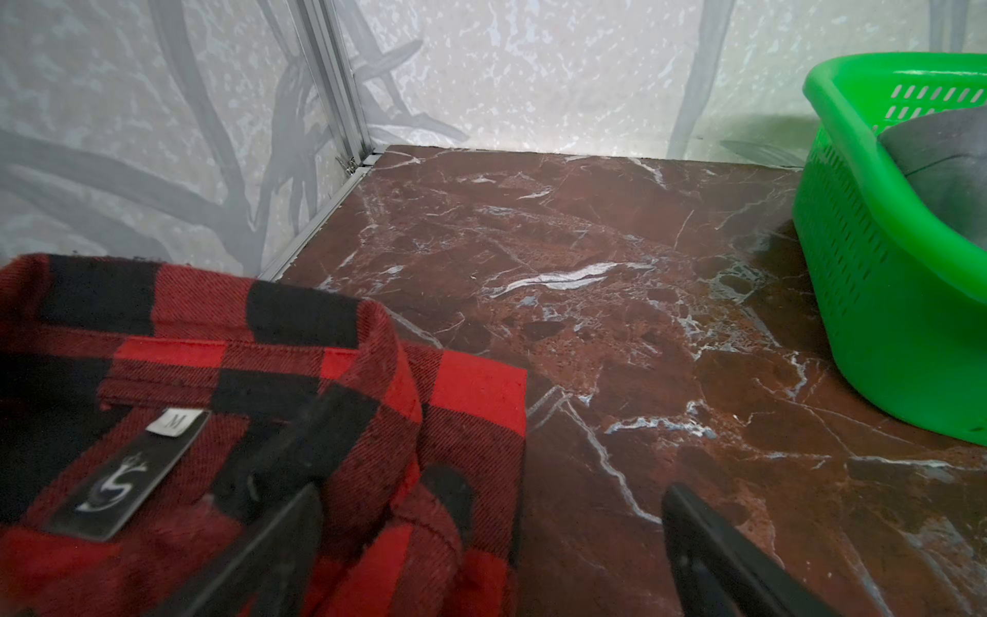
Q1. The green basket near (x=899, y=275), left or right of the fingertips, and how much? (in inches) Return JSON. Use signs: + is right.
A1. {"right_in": 7}

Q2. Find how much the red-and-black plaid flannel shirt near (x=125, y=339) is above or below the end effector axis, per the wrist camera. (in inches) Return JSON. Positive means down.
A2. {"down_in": -1}

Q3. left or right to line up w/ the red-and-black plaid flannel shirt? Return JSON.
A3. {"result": "left"}

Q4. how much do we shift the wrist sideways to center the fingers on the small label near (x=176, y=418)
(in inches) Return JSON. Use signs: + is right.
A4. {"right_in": -4}

